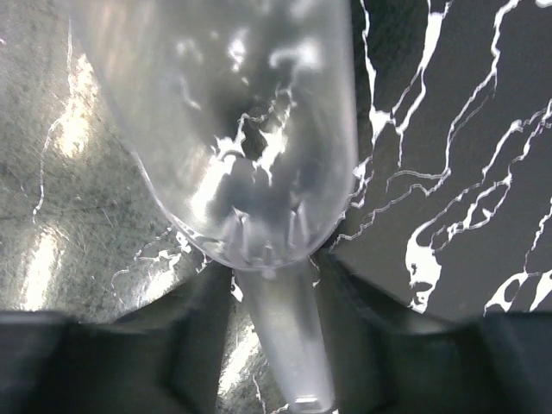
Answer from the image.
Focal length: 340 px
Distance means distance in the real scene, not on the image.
Q: How far is the point at 296,200 away from the point at 250,200? Round it. Answer in a sentence.
A: The distance is about 2 cm.
Q: Depth of the point at 467,156 from the viewer? Round it. Answer in a sentence.
A: The depth is 13 cm.
Q: Has the point at 296,200 got more than 6 cm of space between it and the camera? Answer yes or no.
A: yes
Q: I want to know how far the point at 476,241 is from the camera. Round it. Answer in a sentence.
A: The depth is 15 cm.
Q: Need the closer of the point at 477,198 and the point at 387,300 to the camera. Answer in a sentence.
A: The point at 387,300 is closest.
Q: If you stretched a string from the point at 271,210 straight to the point at 477,198, how long would it be? Round it. Tell me briefly.
A: Approximately 9 cm.
Q: Range to the point at 271,210? Round it. Tell me briefly.
A: 14 cm.
Q: How far apart are the point at 387,300 and the point at 467,156 in real space, point to point? Round it. Tell me briefly.
A: Somewhere around 8 cm.
